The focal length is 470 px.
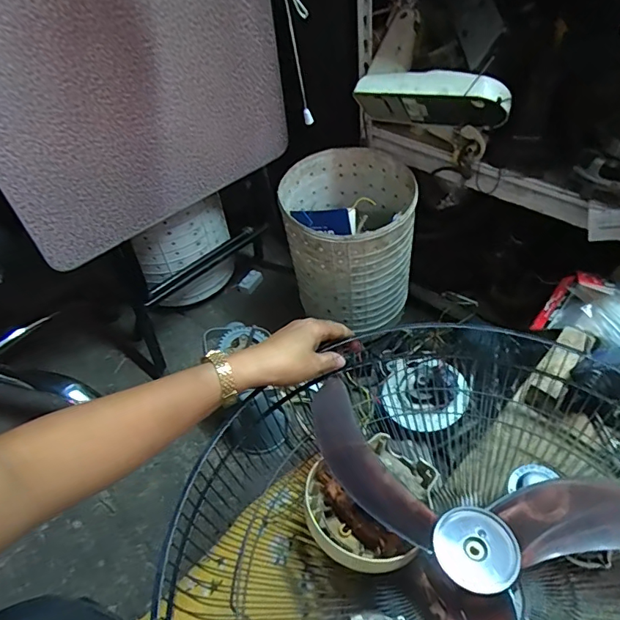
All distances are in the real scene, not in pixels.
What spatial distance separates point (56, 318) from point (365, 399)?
0.755 m

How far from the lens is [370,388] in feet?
3.354

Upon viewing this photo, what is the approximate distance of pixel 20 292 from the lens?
1021 mm

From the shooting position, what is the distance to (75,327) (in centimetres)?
116.5

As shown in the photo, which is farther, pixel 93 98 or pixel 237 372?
pixel 93 98

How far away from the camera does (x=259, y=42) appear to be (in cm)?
91.6

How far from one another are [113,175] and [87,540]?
2.153 ft

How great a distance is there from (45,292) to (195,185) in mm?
426

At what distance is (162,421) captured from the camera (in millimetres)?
427

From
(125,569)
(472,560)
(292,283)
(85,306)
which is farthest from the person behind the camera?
(292,283)

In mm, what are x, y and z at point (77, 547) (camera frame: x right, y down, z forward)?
(-414, 423, 836)

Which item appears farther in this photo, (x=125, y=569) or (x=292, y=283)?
(x=292, y=283)

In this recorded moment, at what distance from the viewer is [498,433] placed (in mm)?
555

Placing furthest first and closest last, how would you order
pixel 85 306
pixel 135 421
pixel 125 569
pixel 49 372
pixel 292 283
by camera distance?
pixel 292 283 > pixel 85 306 > pixel 49 372 > pixel 125 569 > pixel 135 421

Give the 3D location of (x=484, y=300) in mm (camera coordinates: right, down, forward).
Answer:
(384, -20, 1033)

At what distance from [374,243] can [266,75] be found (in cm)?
43.3

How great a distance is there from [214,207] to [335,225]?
1.145 ft

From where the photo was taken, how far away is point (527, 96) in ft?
2.442

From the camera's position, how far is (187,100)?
2.849ft

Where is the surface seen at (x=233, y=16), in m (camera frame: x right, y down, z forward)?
(-0.140, -0.536, 0.858)

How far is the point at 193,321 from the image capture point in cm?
121.2

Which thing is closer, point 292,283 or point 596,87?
point 596,87

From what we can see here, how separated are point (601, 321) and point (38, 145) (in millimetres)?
854
